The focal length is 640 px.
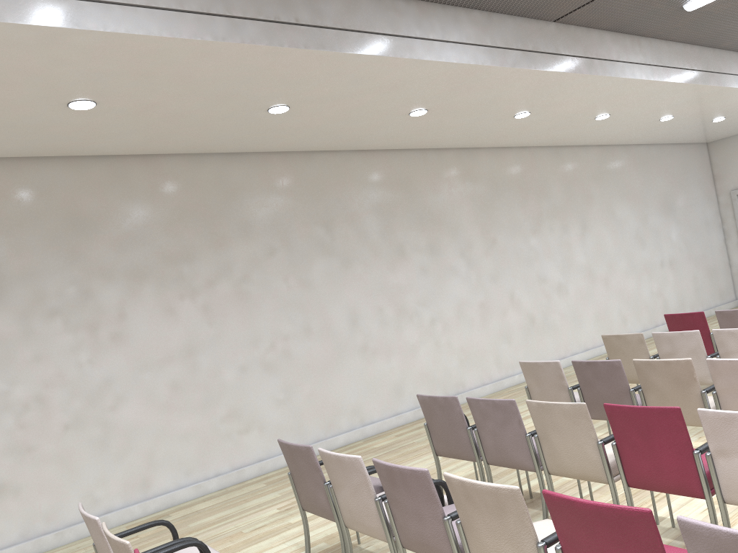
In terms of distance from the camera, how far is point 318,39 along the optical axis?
4.57 metres

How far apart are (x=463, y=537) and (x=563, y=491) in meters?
2.19

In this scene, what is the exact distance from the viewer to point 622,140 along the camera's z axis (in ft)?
36.3

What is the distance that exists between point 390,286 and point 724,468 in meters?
5.30

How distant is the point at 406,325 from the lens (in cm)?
827

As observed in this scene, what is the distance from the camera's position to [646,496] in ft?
14.6

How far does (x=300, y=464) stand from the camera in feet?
13.2

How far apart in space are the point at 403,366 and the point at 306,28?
473cm

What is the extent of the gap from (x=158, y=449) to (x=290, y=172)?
11.1 feet

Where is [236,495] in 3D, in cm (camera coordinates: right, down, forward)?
(-130, 213, 625)

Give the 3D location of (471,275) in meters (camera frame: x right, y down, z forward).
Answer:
(1.45, -0.02, 9.05)

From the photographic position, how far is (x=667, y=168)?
41.0ft

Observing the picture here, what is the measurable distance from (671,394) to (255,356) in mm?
4165

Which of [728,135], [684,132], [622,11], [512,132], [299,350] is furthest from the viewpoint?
[728,135]

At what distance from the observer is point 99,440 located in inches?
235

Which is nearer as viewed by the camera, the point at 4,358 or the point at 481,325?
the point at 4,358

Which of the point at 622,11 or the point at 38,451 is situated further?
the point at 622,11

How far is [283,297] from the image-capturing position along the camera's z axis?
7.28 meters

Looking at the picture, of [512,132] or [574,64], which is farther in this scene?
[512,132]

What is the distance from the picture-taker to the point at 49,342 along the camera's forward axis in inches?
229

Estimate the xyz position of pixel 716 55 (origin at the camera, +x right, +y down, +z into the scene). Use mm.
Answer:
(4457, -2848, 8191)

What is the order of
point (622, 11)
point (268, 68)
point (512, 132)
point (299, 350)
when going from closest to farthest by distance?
point (268, 68) < point (622, 11) < point (299, 350) < point (512, 132)

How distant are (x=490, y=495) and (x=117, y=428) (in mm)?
4523
